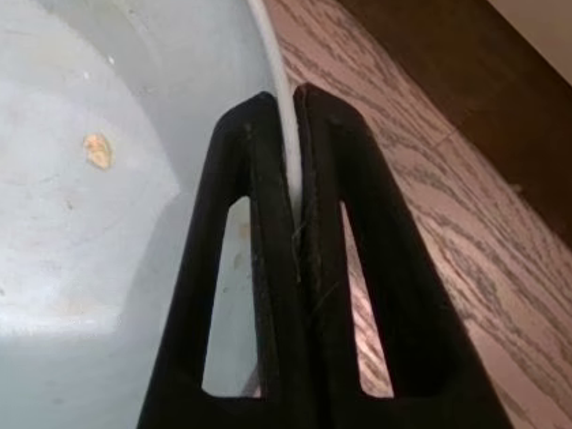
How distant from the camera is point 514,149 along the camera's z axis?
0.755 meters

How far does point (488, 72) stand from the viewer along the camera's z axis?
2.519ft

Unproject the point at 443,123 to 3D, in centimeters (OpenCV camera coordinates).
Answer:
(13.2, -7.9, 75.7)

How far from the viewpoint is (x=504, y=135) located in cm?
75.7

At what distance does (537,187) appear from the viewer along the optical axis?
0.749 m

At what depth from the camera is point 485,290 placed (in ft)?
2.398

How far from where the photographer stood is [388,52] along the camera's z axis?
76.7 cm

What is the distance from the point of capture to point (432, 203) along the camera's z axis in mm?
743

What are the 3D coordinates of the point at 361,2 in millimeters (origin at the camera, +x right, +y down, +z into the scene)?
(66, -189, 775)

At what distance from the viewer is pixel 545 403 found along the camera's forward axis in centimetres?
71.2

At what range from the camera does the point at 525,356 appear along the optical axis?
0.720 metres
